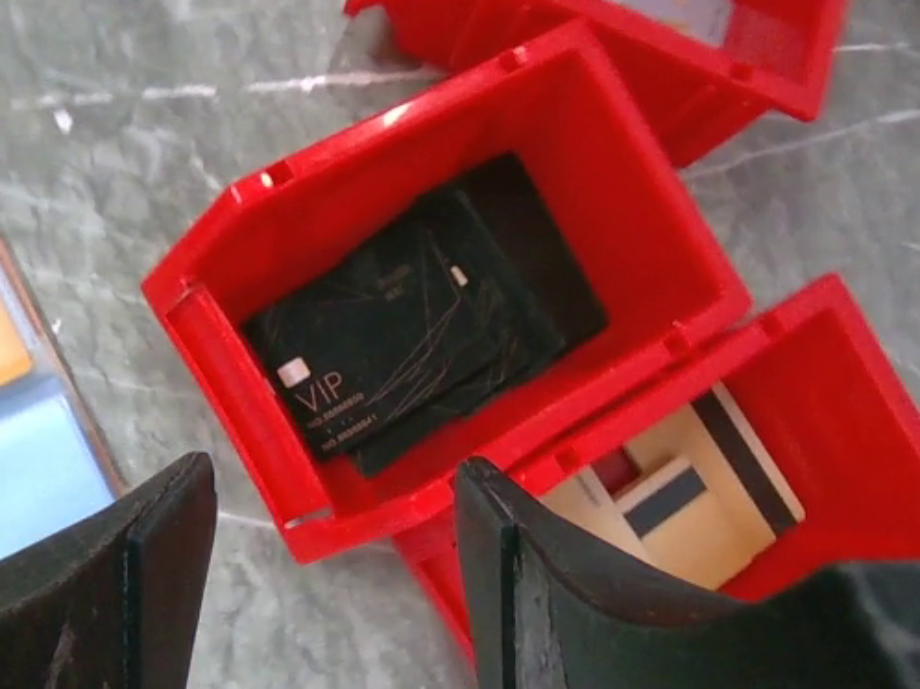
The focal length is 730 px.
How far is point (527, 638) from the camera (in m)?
0.098
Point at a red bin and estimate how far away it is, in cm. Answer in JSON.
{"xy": [464, 6], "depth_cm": 26.9}
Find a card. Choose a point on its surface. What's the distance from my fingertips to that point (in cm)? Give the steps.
Where the fingertips would meet: at (346, 463), depth ≈ 14.9 cm
Card: at (366, 344), depth ≈ 29.2 cm
Forward = object depth - fingertip depth = 29.2 - 14.9 = 14.3 cm
Right of the fingertips ≈ 0.5 cm
Down from the fingertips ≈ -3.1 cm
Total distance = √(forward² + right² + down²) = √(14.3² + 0.5² + (-3.1)²) = 14.6 cm
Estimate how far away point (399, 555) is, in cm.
29.9
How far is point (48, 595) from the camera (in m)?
0.080
